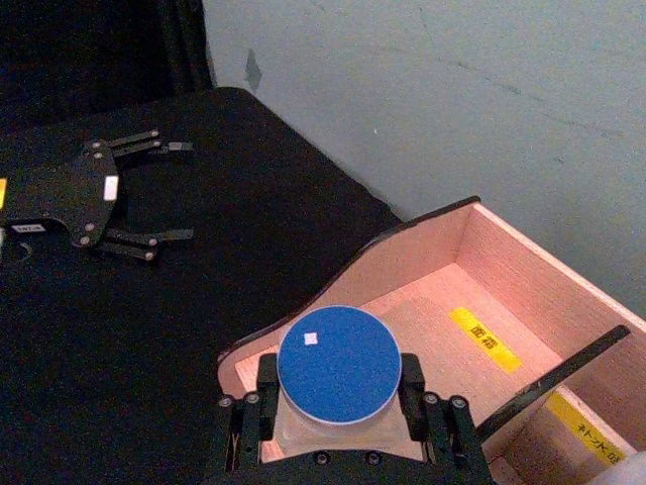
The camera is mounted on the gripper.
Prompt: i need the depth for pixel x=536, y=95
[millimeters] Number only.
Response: 279

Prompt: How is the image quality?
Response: Grainy and somewhat dim

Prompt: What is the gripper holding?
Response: A round container with a blue lid

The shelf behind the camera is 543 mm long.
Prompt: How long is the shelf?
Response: The shelf is 543 mm long.

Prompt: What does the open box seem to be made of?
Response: Light-coloured wood

